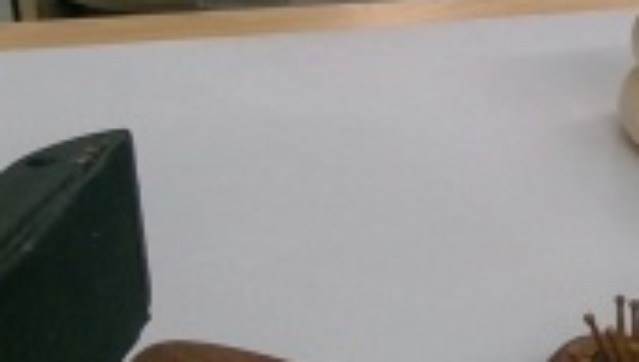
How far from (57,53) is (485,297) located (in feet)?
0.887

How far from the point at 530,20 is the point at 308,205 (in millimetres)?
262

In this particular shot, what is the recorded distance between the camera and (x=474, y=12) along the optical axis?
55.4 cm

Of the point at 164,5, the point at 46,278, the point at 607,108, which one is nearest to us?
the point at 46,278

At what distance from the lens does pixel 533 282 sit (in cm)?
28.1

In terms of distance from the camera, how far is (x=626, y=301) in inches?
10.62

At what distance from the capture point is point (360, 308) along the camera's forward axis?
26.9 centimetres

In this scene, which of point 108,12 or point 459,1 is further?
point 108,12

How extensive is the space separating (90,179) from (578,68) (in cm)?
40.5

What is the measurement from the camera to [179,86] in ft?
1.329

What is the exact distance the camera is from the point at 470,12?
0.554m

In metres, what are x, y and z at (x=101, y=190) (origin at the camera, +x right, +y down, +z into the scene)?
(-0.022, 0.001, 0.086)

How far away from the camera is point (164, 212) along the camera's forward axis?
1.029 ft

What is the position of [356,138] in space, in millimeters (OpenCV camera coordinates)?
(18, -20, 367)

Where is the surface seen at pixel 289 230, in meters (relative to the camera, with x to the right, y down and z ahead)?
(-0.010, 0.018, 0.306)

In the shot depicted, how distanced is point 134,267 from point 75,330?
1.4 centimetres

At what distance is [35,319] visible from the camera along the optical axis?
0.243 ft

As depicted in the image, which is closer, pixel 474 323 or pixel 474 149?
pixel 474 323

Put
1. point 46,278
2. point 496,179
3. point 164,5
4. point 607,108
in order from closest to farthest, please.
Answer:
point 46,278
point 496,179
point 607,108
point 164,5

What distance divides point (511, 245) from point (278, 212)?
9.0 cm

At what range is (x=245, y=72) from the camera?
16.61 inches

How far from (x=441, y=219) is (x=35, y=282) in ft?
0.820
